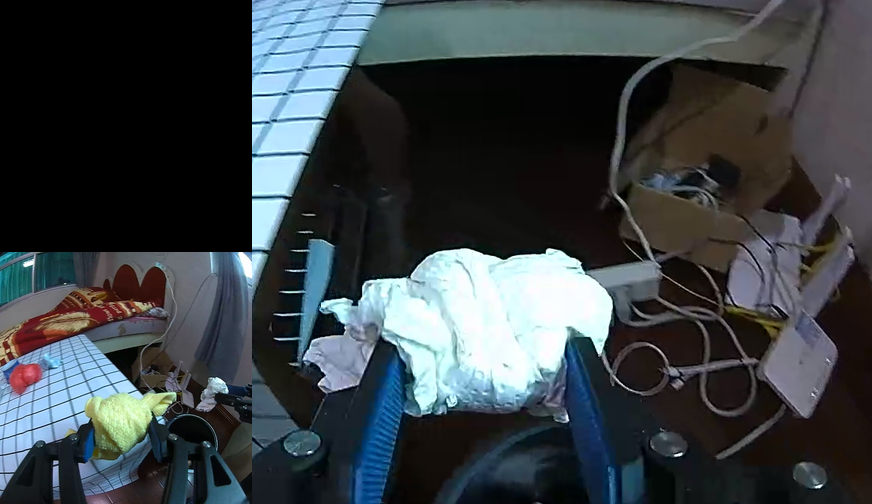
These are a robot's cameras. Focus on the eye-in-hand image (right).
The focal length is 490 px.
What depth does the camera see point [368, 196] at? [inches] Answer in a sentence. From the viewpoint of this photo, point [368, 196] is 28.2 in away.
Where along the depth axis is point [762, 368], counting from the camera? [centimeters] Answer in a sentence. From the lens, point [762, 368] is about 63.3 cm away.
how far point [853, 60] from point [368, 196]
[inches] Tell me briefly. Straight-line distance, point [853, 60] to point [368, 196]: 33.7 in.
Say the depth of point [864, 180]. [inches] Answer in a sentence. Looking through the camera, point [864, 180] is about 28.3 in away.
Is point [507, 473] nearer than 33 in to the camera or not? Yes.
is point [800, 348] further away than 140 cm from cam No.
